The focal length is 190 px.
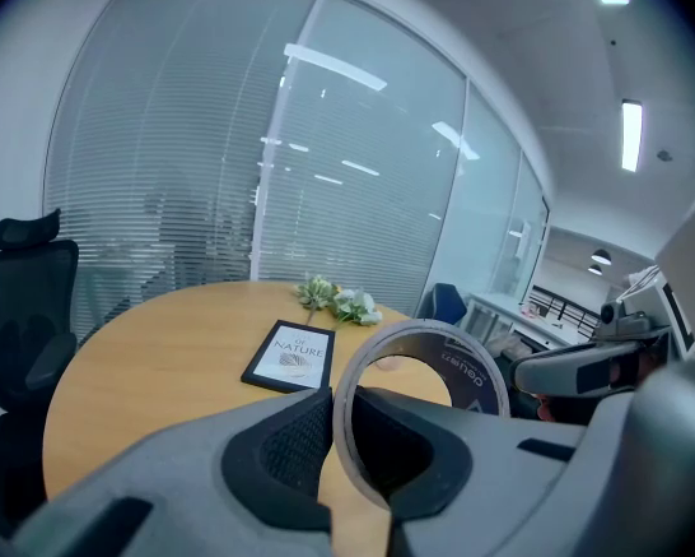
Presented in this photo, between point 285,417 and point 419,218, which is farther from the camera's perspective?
point 419,218

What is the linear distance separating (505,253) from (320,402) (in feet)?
7.088

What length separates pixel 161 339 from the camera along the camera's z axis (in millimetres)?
292

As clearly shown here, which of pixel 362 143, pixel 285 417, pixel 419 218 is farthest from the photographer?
pixel 419 218

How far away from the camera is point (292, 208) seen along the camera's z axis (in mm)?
784

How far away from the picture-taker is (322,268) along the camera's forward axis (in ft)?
3.026

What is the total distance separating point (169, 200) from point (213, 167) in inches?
8.48

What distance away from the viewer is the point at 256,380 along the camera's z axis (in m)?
0.278

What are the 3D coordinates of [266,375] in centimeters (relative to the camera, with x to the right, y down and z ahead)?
(-14.0, 16.9, 29.4)

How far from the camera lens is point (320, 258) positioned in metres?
0.902

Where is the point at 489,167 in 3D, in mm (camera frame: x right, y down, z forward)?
(1075, -844, 1181)

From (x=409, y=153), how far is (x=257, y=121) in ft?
2.457

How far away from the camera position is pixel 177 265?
0.632 meters

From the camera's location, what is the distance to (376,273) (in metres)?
1.063

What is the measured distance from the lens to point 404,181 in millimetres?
962

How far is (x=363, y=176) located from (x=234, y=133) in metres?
0.587

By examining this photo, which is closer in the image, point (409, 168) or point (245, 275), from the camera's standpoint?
point (245, 275)

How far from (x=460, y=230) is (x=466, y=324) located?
943 mm

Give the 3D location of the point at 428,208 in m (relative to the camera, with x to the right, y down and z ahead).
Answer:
(0.480, -0.417, 1.077)

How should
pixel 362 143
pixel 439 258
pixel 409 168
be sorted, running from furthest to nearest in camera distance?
1. pixel 439 258
2. pixel 409 168
3. pixel 362 143

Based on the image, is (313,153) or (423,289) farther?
(423,289)

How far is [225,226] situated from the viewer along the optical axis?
68.3 cm

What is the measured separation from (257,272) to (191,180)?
46.4cm
